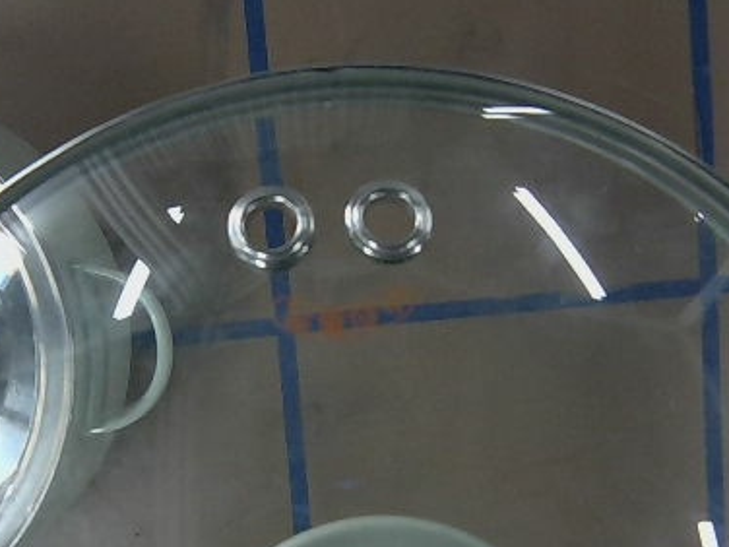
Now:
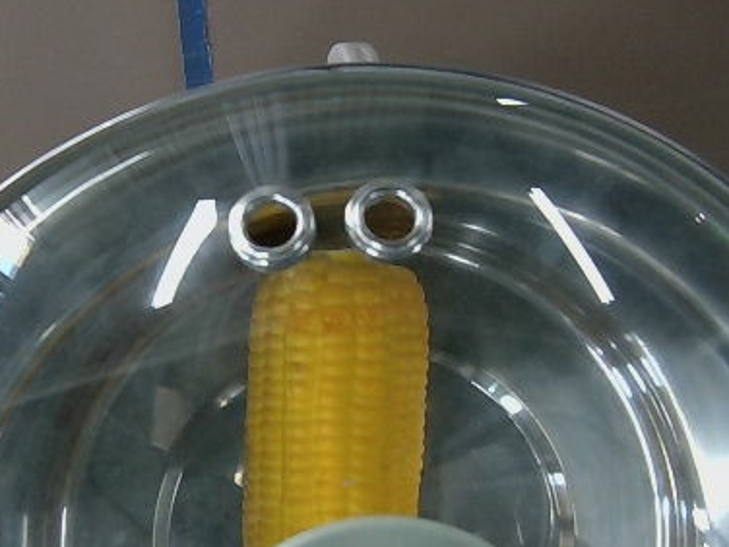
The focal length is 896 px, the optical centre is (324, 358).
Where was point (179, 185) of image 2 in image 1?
out of view
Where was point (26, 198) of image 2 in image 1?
out of view
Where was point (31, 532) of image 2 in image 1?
out of view
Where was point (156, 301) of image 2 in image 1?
out of view
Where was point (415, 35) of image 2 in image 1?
out of view
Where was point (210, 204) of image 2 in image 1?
out of view
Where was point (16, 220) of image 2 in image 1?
out of view
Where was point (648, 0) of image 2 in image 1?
out of view
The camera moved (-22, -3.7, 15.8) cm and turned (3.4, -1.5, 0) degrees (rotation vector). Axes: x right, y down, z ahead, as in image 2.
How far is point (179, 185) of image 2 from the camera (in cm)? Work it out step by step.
In image 1: out of view, so can't triangulate
Estimated depth ≈ 18.8 cm
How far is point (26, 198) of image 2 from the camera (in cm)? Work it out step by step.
In image 1: out of view, so can't triangulate
Estimated depth ≈ 17.6 cm
